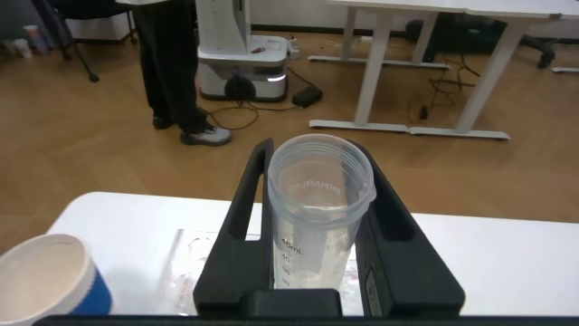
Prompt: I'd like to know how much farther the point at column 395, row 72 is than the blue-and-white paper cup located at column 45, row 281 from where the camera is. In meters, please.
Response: 2.10 metres

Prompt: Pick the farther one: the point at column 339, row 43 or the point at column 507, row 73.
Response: The point at column 339, row 43

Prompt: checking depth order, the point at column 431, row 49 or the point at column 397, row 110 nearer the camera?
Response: The point at column 397, row 110

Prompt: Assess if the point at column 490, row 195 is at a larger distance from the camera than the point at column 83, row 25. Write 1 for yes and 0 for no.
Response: 0

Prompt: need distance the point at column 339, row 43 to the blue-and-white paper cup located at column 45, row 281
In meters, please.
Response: 2.96 metres

